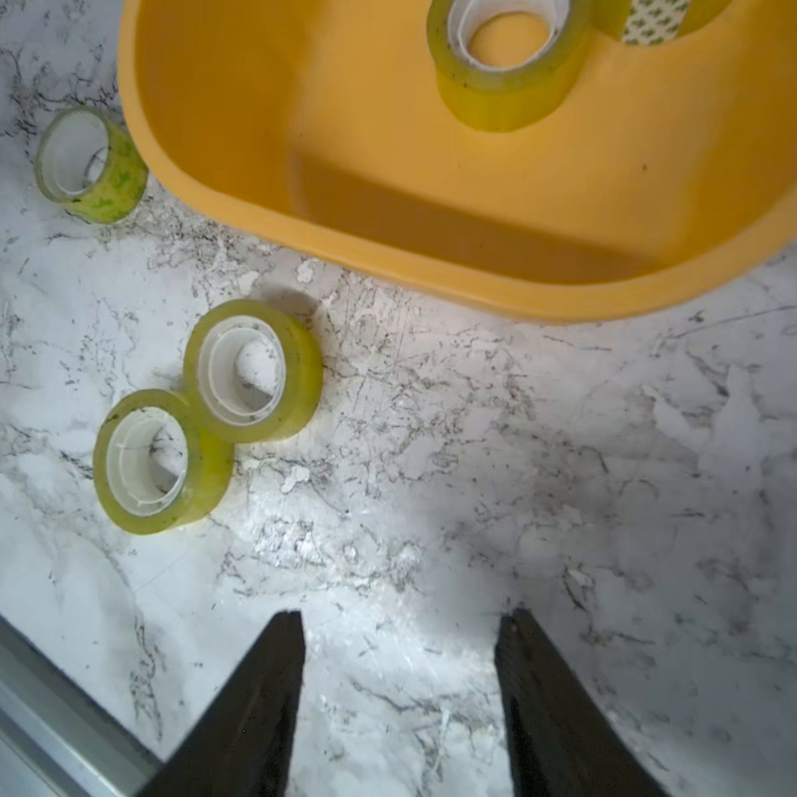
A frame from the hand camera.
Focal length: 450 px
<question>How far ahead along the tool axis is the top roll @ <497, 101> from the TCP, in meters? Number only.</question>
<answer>0.102</answer>
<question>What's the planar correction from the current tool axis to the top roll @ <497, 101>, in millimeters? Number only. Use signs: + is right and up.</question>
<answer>29, 101</answer>
